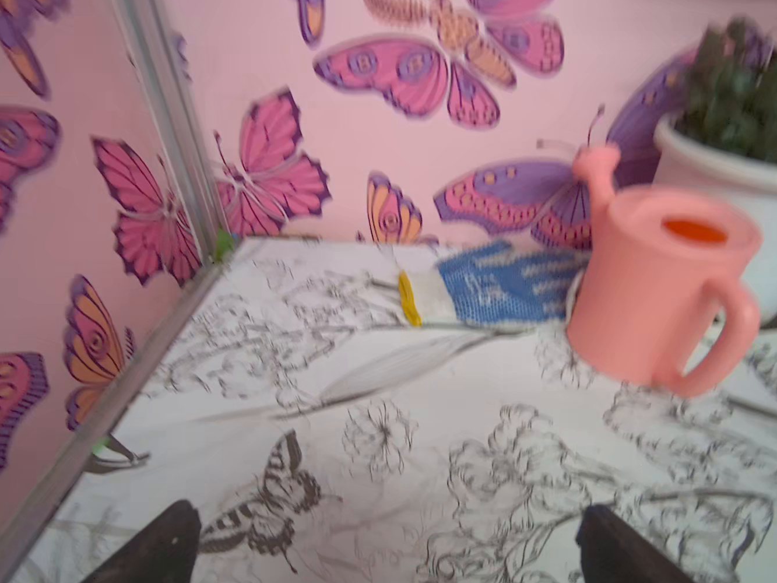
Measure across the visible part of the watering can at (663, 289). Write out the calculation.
Real size ≈ 14.2 cm
Opposite edges: (660, 385), (668, 187)
Apparent size = √((668 - 660)² + (385 - 187)²) = 198 px
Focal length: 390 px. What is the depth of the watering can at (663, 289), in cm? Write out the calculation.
Distance = focal length × real size / apparent size = 390 × 14.2 / 198 = 28.0 cm
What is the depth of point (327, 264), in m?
0.46
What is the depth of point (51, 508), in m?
0.26
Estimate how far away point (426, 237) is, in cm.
50.8
